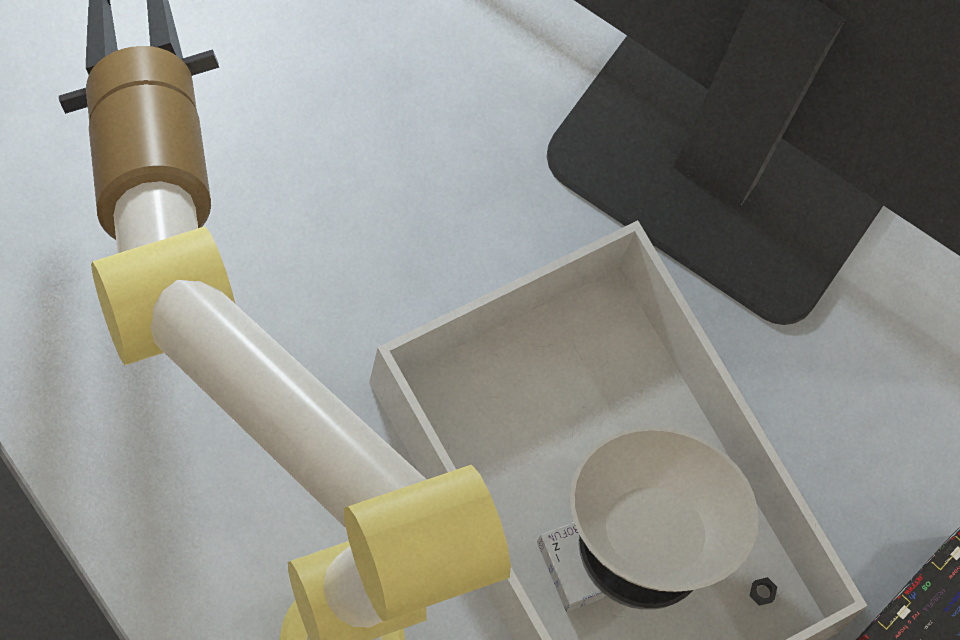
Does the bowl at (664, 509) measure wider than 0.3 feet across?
yes
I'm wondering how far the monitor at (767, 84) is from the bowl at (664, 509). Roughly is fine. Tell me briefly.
Estimated: 1 foot.
